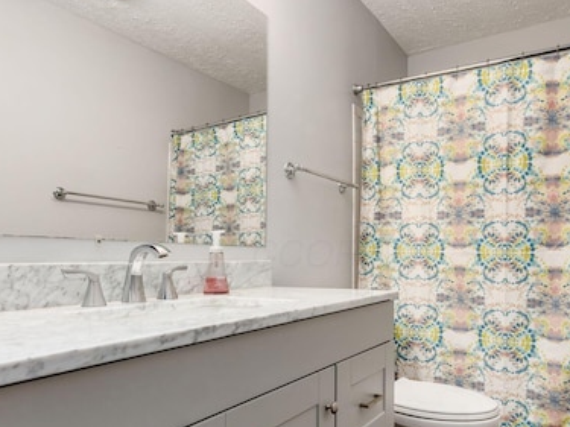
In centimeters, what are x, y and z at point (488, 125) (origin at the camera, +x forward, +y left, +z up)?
(196, -93, 39)

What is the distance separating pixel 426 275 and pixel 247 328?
4.74ft

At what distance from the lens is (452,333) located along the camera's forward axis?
1.96 m

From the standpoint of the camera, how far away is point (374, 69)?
2.56m

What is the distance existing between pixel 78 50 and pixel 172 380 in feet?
3.04

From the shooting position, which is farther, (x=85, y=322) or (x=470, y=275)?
(x=470, y=275)

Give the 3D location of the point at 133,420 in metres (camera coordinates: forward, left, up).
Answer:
(0.65, 0.21, -0.29)

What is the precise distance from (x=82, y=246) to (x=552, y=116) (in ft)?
6.01

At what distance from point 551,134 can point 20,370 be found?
200 cm

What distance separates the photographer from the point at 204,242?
1.54 metres

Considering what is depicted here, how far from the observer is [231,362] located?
32.2 inches

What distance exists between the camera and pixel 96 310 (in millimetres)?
1110

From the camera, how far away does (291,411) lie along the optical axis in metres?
0.93

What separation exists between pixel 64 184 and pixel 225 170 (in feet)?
1.79

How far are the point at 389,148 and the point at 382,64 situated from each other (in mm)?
657

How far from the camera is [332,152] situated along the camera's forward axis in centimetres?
220

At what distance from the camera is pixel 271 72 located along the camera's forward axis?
182cm

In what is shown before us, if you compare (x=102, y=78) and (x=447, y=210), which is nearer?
(x=102, y=78)

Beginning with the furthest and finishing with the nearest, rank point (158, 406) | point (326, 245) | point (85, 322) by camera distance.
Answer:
point (326, 245) > point (85, 322) > point (158, 406)

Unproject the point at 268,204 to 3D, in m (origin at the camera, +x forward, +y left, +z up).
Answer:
(1.78, 0.05, 0.03)

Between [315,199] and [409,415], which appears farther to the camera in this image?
[315,199]

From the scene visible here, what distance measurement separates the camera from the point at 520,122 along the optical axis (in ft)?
6.21

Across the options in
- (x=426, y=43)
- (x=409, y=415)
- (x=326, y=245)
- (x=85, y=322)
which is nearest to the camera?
(x=85, y=322)
